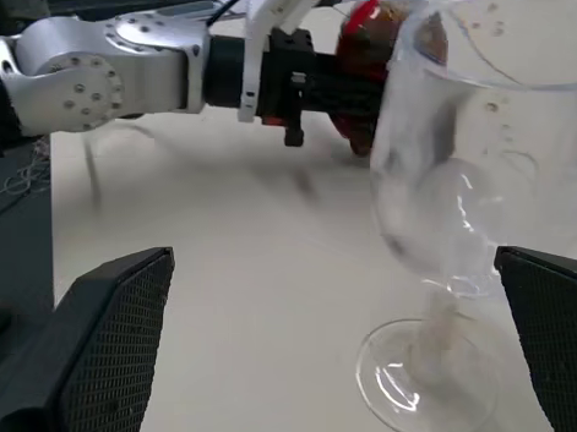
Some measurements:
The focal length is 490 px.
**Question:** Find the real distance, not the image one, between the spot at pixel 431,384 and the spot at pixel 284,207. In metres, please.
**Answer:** 0.150m

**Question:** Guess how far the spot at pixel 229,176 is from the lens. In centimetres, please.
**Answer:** 35.8cm

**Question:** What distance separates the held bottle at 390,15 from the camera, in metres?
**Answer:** 0.314m

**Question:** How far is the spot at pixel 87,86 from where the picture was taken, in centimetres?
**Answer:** 29.8cm

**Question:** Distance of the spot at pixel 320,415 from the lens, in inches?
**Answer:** 8.9in

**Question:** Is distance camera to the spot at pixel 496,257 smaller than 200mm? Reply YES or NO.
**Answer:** YES

